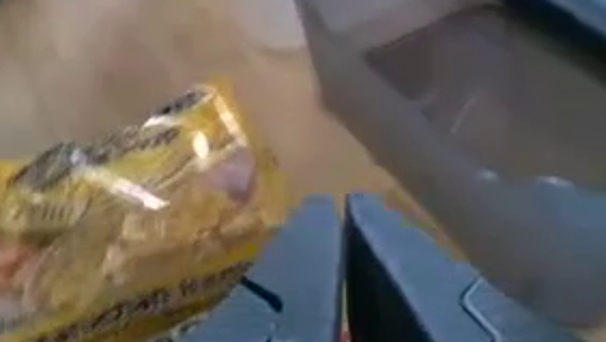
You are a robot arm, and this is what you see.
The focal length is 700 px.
Operator: What's the distance to the point at (x=527, y=237) from the camera position? Roughly is fine. Use a full sentence.
Robot: The camera sees the point at (x=527, y=237) at a depth of 233 millimeters.
Operator: closer one? the point at (x=121, y=110) / the point at (x=7, y=300)
Use a full sentence.
Robot: From the camera's viewpoint, the closer of the point at (x=121, y=110) and the point at (x=7, y=300) is the point at (x=7, y=300).
Operator: distance camera the point at (x=579, y=168)
Roughly is fine. Use a full sentence.
Robot: Measured from the camera, the point at (x=579, y=168) is 308 millimeters away.
Operator: Need to know if the point at (x=484, y=218) is further from the camera than the point at (x=213, y=97).
Robot: no
Operator: what is distance of the point at (x=99, y=330) to the camera
Roughly is fine. Use a full sentence.
Robot: The estimated depth of the point at (x=99, y=330) from the camera is 255 millimeters.
